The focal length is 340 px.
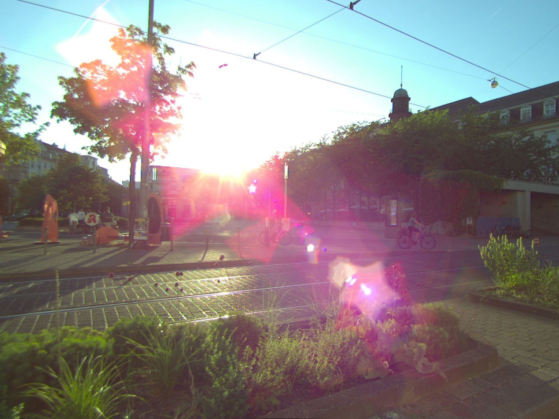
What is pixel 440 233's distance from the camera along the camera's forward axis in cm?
2731

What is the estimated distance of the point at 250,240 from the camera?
19233 mm

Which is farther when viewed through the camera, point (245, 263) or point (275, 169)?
point (275, 169)

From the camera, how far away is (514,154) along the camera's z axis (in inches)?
1466

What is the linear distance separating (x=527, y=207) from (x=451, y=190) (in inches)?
722

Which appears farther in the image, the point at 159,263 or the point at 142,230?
the point at 142,230

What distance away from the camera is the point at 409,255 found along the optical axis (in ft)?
42.3

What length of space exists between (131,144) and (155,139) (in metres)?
2.22

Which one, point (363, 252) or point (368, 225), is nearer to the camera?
point (363, 252)

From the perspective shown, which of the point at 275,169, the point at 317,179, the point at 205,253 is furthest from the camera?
the point at 275,169

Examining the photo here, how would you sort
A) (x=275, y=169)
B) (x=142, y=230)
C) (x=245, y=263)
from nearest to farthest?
1. (x=245, y=263)
2. (x=142, y=230)
3. (x=275, y=169)

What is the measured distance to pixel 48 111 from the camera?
15.0 metres

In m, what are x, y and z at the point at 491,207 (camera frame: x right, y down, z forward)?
(20.30, -0.22, 32.42)

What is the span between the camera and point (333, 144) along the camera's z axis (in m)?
42.4

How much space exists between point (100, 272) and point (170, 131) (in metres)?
7.81

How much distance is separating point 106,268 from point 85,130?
10.9 metres

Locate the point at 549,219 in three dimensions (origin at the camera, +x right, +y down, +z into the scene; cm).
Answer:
(2942, 108, 3671)

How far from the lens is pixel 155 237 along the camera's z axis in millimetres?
16127

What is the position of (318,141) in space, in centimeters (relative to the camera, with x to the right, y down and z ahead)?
(548, -916, 4802)

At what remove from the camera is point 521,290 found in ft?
19.1

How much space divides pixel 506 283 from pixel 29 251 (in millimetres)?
13908

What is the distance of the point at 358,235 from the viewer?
22880mm

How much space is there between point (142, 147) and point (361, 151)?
3302cm
